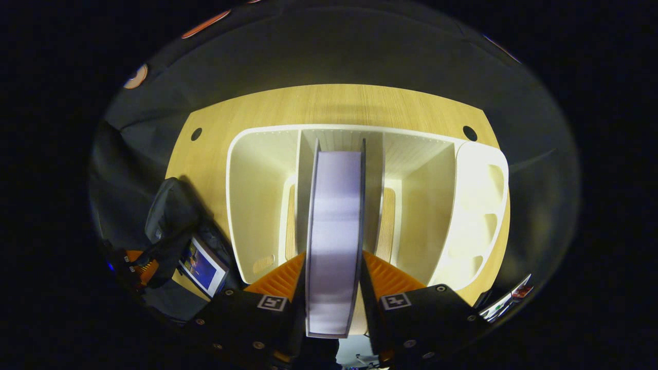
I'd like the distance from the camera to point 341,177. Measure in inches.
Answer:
5
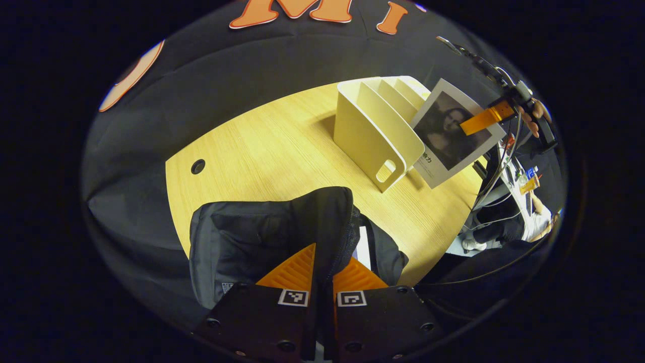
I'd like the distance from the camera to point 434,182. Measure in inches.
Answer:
13
